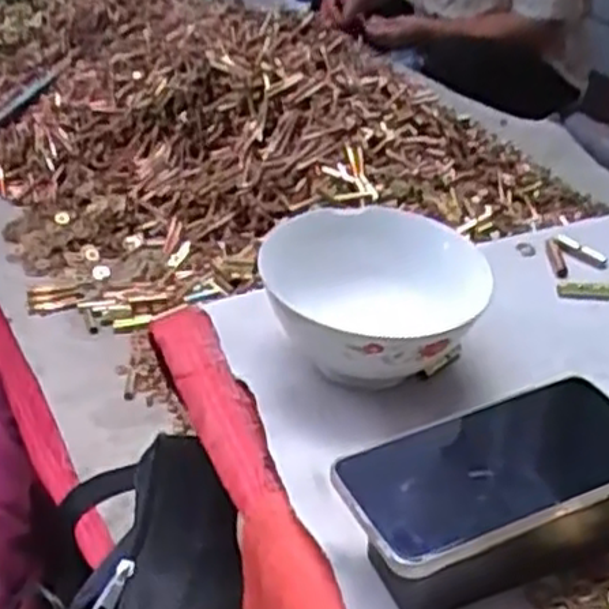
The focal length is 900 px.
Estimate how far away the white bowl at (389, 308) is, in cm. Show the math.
Edge pixels: (260, 279), (494, 279)
Actual span ≈ 15.5 cm
Span in the image = 494 − 260 = 234 px
Depth = focal length × actual span / span in the image = 900 × 15.5 / 234 = 59.6 cm
